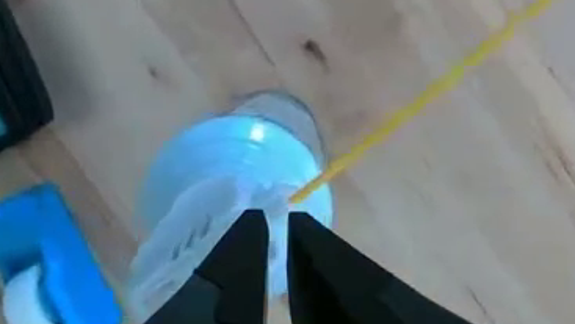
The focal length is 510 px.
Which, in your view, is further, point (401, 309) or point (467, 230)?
point (467, 230)

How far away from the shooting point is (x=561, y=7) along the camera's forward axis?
1.000 ft

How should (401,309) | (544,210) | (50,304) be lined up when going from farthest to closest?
(544,210), (50,304), (401,309)

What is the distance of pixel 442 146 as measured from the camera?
322mm

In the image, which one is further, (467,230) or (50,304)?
(467,230)

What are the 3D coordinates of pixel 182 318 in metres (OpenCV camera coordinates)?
(-0.013, 0.019, 0.062)

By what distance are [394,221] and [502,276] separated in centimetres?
7.6

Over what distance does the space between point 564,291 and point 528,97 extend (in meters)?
0.125

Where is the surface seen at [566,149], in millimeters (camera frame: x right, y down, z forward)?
(166, -8, 320)

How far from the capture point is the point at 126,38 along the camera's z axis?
31.5 centimetres

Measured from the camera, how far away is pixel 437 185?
1.073 feet

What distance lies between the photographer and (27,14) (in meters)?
0.314

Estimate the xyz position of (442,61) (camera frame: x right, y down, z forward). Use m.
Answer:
(0.092, -0.061, 0.313)

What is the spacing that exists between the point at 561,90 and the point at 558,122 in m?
0.020

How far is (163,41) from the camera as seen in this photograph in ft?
1.033

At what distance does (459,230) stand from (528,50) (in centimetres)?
11.6

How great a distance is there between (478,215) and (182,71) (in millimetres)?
207

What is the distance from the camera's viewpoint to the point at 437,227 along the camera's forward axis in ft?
1.090

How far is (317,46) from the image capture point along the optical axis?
12.33 inches

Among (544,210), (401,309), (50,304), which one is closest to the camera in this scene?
(401,309)

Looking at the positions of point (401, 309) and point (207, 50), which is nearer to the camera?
point (401, 309)

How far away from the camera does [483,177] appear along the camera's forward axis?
1.067 feet

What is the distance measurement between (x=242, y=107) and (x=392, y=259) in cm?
13.8
